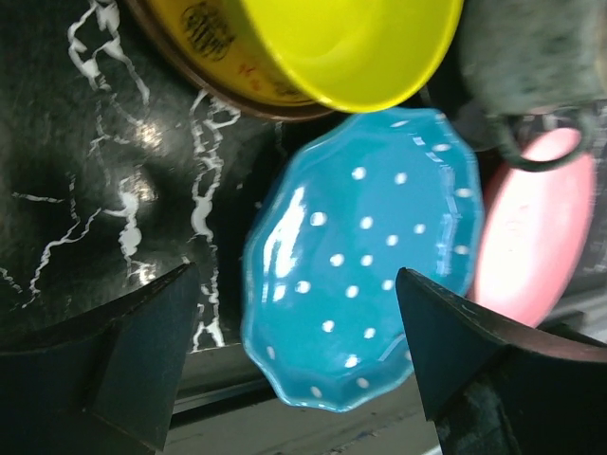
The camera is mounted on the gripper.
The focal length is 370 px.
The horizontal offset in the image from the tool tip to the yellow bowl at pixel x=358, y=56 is 2.8 centimetres right.
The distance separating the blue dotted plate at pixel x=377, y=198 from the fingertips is 10.3 centimetres.
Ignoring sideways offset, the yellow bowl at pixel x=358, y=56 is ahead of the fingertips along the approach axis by 10.1 centimetres.
